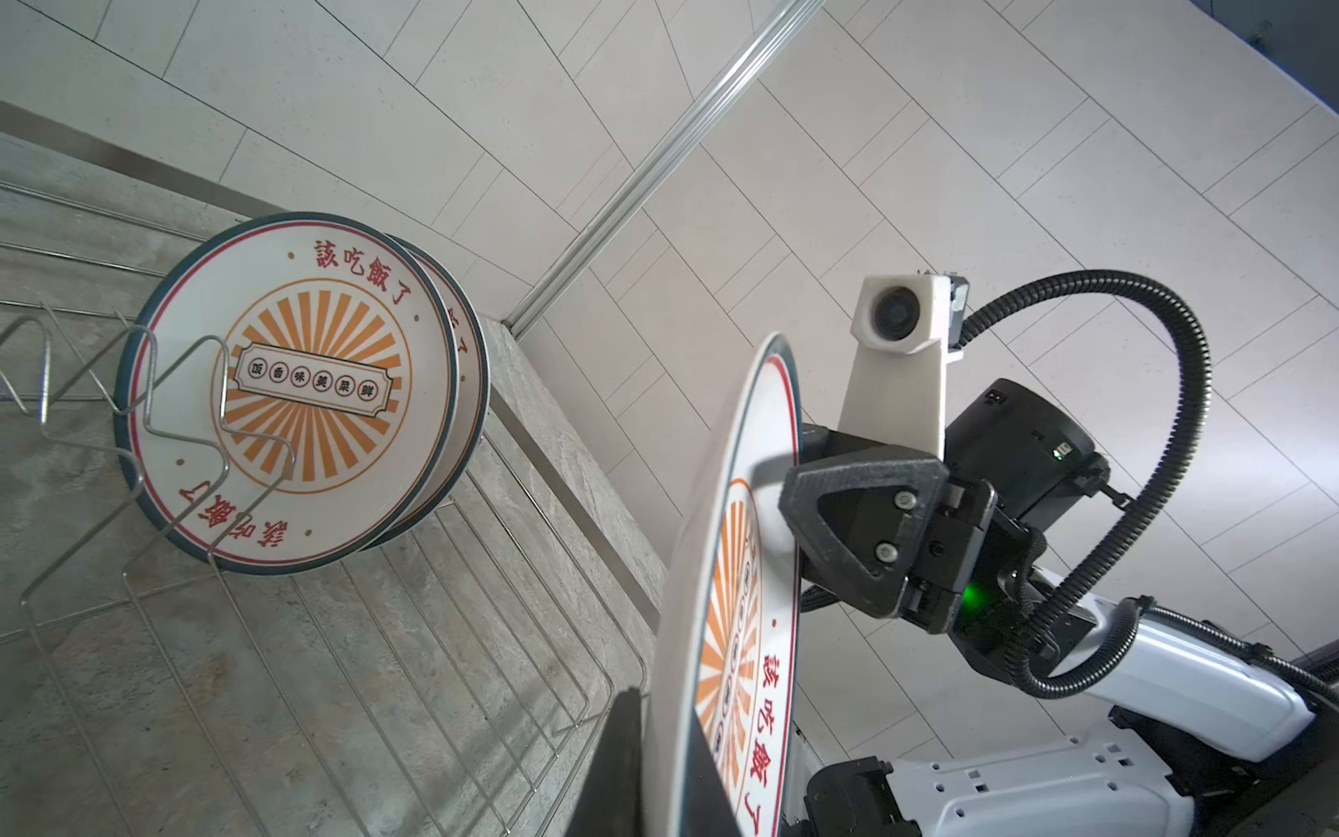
To be placed on the plate at x=323, y=306, does the rack at x=383, y=692 have to go down or up in the frame?
up
From this view, does the plate at x=323, y=306 appear narrower than 7.5 centimetres? Reply YES or NO.
NO
left or right: which way should the rack at x=383, y=692 move to be centred horizontally in the shot?
right
Is it left or right that the plate at x=323, y=306 needs to move in order to be horizontally centred in the image?
right
